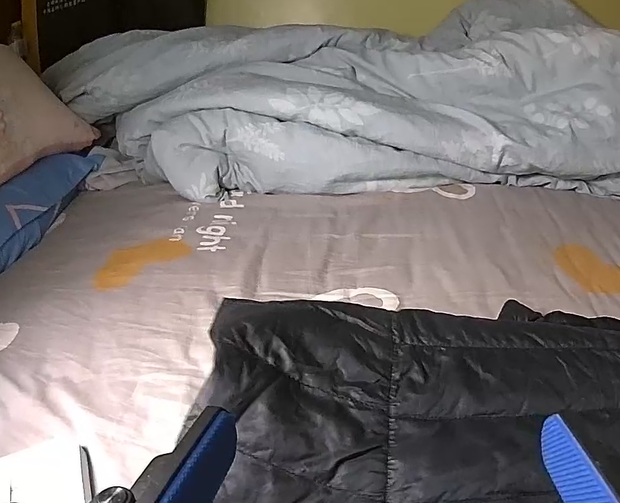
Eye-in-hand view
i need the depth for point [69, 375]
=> Depth: 330 mm.
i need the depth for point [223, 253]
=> Depth: 512 mm.
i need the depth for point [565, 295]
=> Depth: 381 mm.
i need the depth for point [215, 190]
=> Depth: 643 mm.
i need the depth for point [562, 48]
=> Depth: 560 mm.
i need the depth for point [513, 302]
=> Depth: 341 mm.
